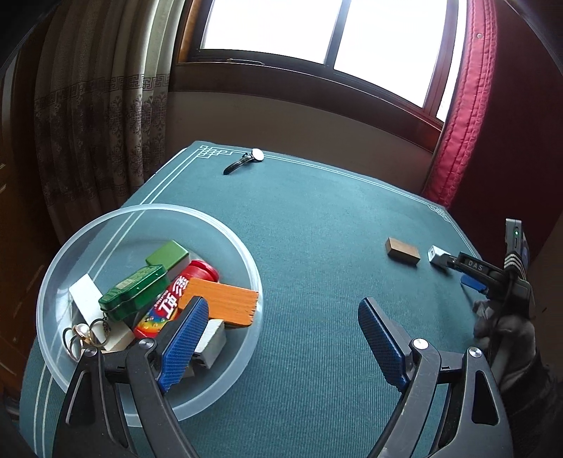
I'm trying to figure out if pixel x=288, y=320 or pixel x=246, y=72 is closer to the camera. Which?

Pixel x=288, y=320.

Find the distance between pixel x=373, y=78 and the camera.

63.3 cm.

If I'm looking through this camera, how far away is pixel x=446, y=163?

56.7 cm.

From the camera's point of view, is pixel x=310, y=175 or pixel x=158, y=274 farther away?

Pixel x=310, y=175.

Any idea how far pixel x=373, y=78 is from pixel x=246, y=72?

50.4 cm.

Please compute the straight-line distance between pixel x=446, y=163 and pixel x=288, y=320.

77.1 cm.

Compute the depth of pixel x=398, y=305 in camera coordinates.

22.6 cm.

